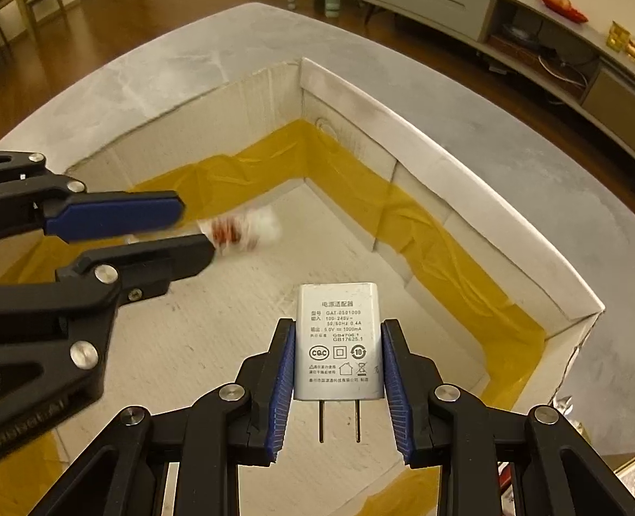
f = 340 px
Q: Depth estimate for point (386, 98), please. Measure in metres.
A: It's about 0.351 metres away.
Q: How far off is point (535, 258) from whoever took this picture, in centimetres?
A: Depth: 12.2 centimetres.
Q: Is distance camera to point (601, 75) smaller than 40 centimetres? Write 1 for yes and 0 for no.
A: 0
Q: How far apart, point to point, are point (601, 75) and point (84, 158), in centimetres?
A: About 137.3 centimetres, straight-line.
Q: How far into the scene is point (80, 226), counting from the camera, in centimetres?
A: Maybe 9.7 centimetres.
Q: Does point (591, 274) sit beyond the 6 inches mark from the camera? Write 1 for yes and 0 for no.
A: 1
